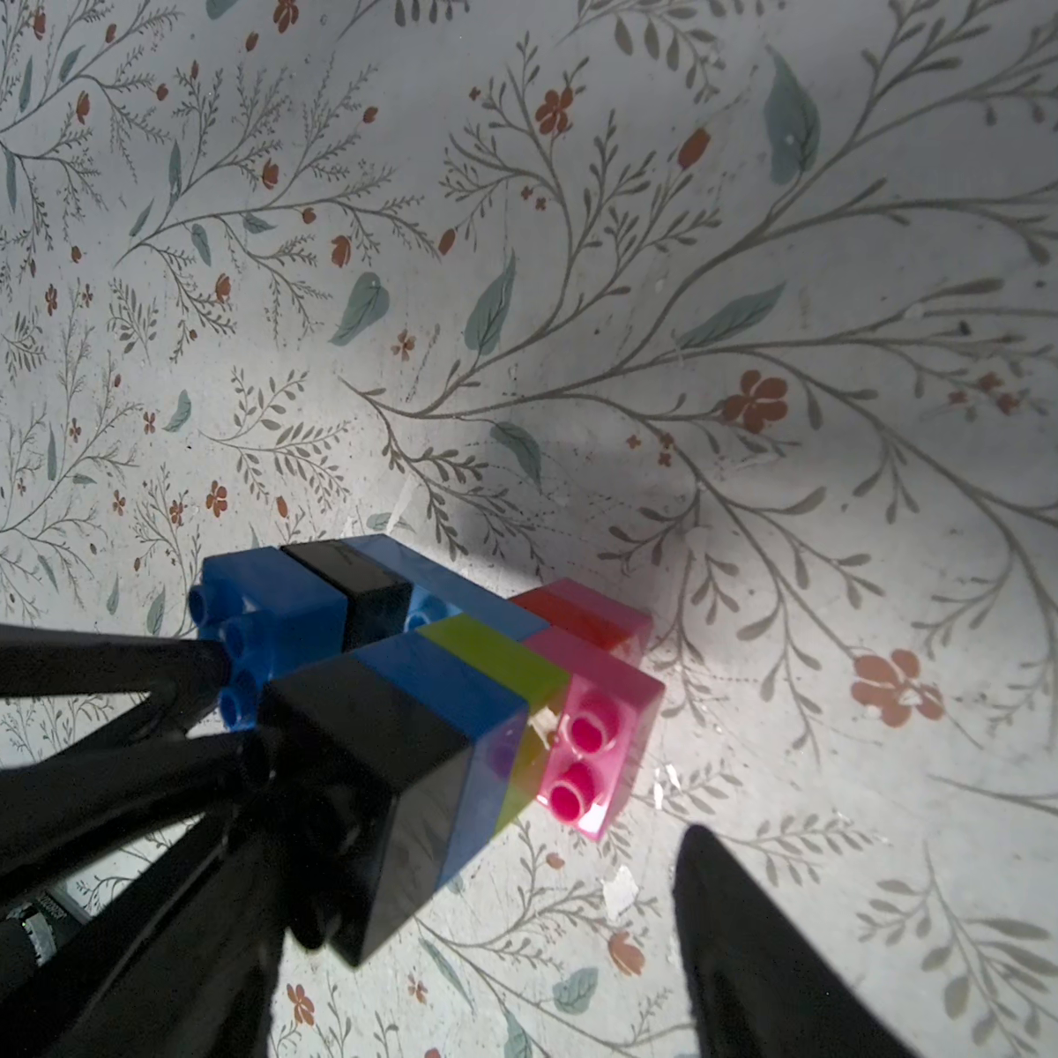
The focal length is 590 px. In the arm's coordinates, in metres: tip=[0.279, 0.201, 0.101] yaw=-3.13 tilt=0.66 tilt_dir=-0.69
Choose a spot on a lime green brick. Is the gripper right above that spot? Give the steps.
Lime green brick: at (495, 655)
Spot straight below the gripper: (585, 762)
Gap right in the image: about -0.017 m
Gap up in the image: about 0.022 m
Image right, in the arm's axes = (cos(yaw), sin(yaw)) = (cos(-3.13), sin(-3.13)) = (-1.000, -0.012)
Image up, in the arm's axes = (-sin(yaw), cos(yaw)) = (0.012, -1.000)
Move = gap right * image right + gap up * image up = -0.017 * (-1.000, -0.012) + 0.022 * (0.012, -1.000) = (0.017, -0.022) m
New position = tip + move = (0.279, 0.201) + (0.017, -0.022) = (0.296, 0.179) m
Distance to move = sqrt(0.017^2 + (-0.022)^2) = 0.028 m
Lined up (within 0.02 m)? 0.028 >= 0.02, so no
